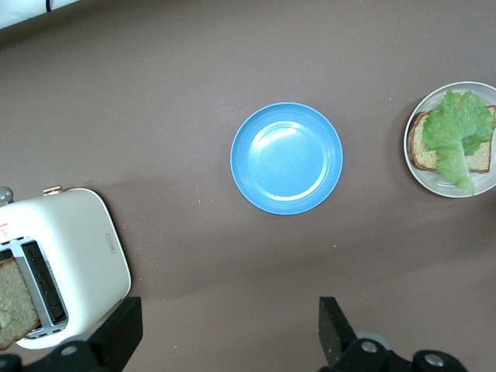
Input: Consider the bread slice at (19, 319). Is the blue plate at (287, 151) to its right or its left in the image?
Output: Right
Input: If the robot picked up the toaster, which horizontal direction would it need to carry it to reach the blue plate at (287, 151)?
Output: Right
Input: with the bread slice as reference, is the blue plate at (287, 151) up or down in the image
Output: Up
